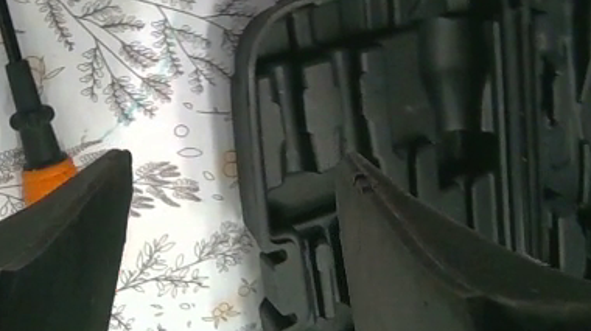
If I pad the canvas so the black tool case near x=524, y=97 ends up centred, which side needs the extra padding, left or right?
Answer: right
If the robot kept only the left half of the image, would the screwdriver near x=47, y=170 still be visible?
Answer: yes
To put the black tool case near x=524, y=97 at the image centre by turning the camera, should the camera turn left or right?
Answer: right
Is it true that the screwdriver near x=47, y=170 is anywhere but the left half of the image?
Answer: no
